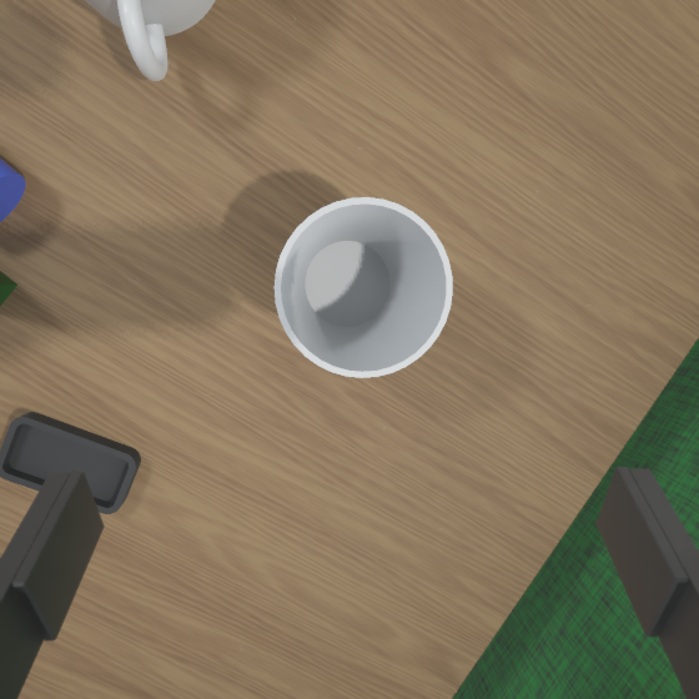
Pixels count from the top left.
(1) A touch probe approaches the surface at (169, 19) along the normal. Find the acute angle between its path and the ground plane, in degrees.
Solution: ~6°
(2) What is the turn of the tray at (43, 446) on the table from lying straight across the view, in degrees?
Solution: ~23°
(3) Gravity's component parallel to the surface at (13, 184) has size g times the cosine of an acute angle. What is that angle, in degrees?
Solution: ~0°
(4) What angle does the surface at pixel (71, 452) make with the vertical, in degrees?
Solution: ~90°
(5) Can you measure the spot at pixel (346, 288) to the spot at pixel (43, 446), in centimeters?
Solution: ~20.8 cm
